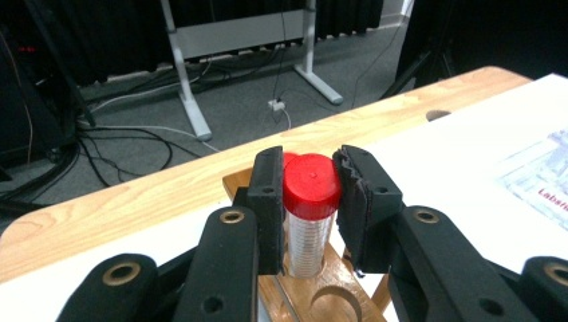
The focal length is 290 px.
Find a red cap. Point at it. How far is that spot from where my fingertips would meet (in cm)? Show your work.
Where the fingertips would meet: at (308, 180), depth ≈ 11.4 cm
Red cap: at (312, 187), depth ≈ 8.6 cm
Forward = object depth - fingertip depth = 8.6 - 11.4 = -2.8 cm
Right of the fingertips ≈ -0.1 cm
Down from the fingertips ≈ 0.0 cm
Total distance = √(forward² + right² + down²) = √((-2.8)² + (-0.1)² + 0.0²) = 2.8 cm
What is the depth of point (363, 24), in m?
2.372
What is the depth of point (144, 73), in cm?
187.6
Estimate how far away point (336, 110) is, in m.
1.545
